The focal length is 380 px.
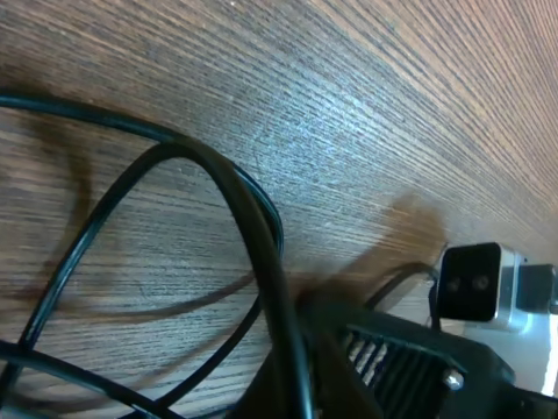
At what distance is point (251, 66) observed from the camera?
0.099 metres

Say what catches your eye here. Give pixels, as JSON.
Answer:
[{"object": "wire", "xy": [269, 251]}]

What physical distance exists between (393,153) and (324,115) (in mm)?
43

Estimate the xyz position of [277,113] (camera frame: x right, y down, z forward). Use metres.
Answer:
(0.000, -0.028, 0.110)

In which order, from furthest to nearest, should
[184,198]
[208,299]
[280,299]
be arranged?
[208,299], [184,198], [280,299]

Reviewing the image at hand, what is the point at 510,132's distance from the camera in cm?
20.3

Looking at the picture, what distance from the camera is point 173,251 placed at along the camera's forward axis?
0.111m

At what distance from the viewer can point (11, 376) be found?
9.7cm

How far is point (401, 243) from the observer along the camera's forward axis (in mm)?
184

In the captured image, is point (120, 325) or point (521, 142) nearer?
point (120, 325)

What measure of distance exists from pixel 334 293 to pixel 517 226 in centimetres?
19.9

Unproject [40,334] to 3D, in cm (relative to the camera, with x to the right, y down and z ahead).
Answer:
(-6.0, 3.2, 9.9)

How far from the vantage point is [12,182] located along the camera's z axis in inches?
3.20

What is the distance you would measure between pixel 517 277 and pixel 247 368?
0.132m

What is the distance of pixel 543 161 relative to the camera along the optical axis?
0.251m

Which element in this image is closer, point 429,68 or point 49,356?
point 49,356

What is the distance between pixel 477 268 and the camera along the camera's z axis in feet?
0.597
